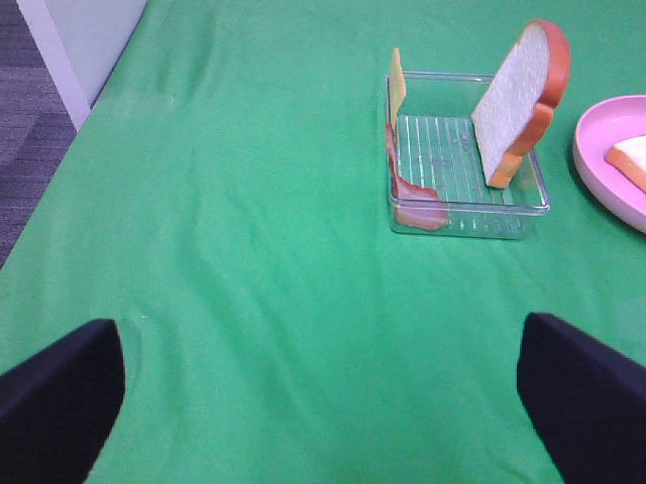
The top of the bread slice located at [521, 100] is 14 cm above the table.
